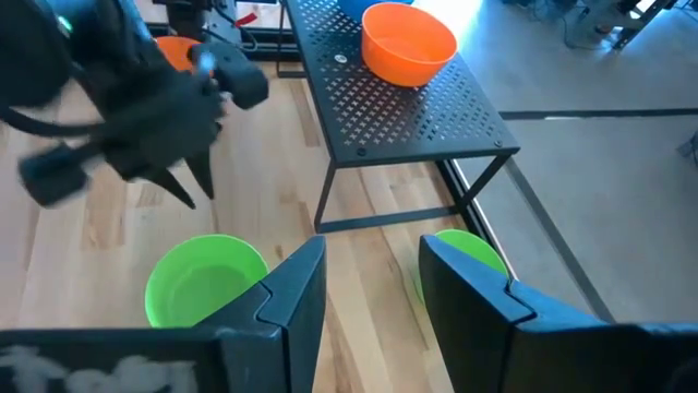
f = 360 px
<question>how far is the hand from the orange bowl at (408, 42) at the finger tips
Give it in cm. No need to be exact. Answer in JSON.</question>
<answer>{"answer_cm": 42}</answer>
